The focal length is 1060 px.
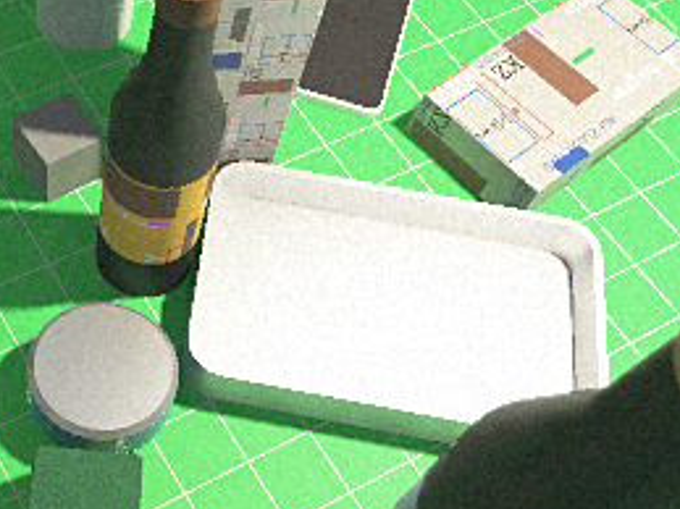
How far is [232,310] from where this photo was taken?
646 mm

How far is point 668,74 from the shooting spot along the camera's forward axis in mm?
781

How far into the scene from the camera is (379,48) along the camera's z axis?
30.73 inches

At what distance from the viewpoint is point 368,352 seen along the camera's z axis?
65.4cm

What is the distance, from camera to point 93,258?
64.4 cm

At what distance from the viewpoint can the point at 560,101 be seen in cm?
74.7

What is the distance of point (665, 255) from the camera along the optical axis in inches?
29.55

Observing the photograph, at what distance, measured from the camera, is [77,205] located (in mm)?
662

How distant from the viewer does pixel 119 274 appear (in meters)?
0.62
